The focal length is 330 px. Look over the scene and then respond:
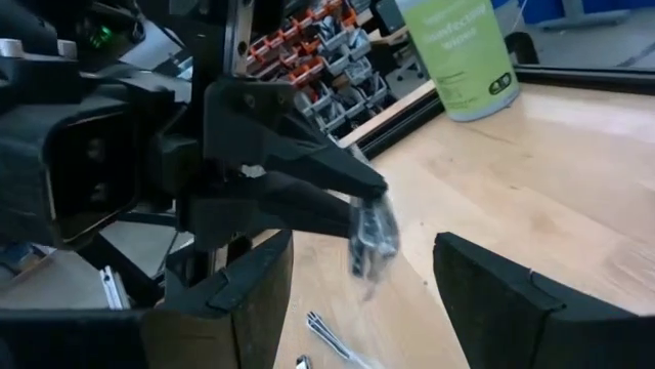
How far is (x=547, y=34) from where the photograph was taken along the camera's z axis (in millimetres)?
2558

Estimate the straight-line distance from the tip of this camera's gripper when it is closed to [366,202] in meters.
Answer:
0.025

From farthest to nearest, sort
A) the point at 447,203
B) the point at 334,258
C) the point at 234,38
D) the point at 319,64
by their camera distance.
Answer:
the point at 319,64 > the point at 334,258 > the point at 447,203 > the point at 234,38

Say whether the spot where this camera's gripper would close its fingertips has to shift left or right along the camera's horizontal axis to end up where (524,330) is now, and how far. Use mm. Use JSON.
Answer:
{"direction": "right", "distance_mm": 27}

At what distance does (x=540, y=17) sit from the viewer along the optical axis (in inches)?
105.10

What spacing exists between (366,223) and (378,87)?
83.18 inches

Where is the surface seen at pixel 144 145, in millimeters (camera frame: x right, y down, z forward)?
(-80, -18, 143)

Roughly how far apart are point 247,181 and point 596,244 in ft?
0.850

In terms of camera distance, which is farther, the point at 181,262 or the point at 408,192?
the point at 408,192

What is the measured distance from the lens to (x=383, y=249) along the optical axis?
0.126 meters

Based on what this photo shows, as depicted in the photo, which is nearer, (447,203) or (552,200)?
(552,200)

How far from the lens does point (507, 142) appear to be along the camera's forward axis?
0.401 metres

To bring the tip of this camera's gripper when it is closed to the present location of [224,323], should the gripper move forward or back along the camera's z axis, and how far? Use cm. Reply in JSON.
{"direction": "back", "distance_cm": 5.4}

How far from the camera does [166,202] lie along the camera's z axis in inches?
6.04

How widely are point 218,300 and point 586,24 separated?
10.255 ft

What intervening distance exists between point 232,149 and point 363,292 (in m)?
0.245

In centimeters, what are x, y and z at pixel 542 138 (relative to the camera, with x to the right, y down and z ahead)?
(24.1, -5.3, 37.2)

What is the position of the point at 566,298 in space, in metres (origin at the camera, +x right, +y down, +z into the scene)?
(0.045, 0.021, 0.062)

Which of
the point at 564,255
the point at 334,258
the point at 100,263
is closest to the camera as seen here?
the point at 564,255

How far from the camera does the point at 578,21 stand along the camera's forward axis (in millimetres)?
2341

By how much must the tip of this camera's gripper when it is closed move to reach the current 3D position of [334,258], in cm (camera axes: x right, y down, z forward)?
(-0.4, 7.1, 29.9)

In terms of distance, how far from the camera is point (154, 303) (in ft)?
1.929

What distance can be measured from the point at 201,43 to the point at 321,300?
0.960 ft

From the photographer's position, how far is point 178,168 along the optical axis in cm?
14.4

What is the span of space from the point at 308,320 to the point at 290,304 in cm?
4.8

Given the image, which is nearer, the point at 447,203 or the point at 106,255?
the point at 447,203

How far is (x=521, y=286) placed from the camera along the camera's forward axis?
2.64 inches
